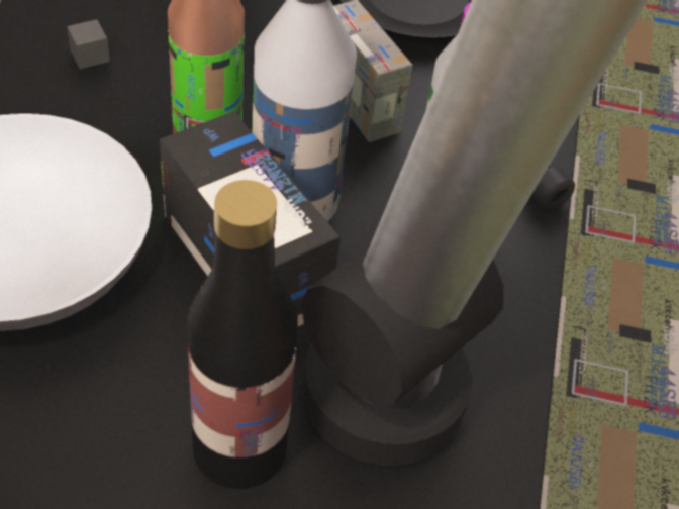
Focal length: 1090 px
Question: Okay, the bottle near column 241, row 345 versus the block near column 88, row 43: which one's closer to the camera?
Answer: The bottle is nearer the lens.

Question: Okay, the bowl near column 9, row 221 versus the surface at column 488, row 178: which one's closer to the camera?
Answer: The surface at column 488, row 178 is nearer the lens.

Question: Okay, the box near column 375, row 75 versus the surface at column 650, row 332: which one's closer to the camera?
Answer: The box near column 375, row 75 is nearer the lens.

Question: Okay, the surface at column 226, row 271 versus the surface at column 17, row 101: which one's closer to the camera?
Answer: The surface at column 226, row 271 is nearer the lens.

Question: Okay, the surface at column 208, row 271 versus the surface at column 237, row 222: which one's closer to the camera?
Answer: The surface at column 237, row 222 is nearer the lens.

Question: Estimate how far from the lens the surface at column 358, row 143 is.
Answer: Around 87.9 centimetres.

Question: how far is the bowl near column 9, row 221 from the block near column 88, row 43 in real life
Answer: Looks like 18.5 centimetres.

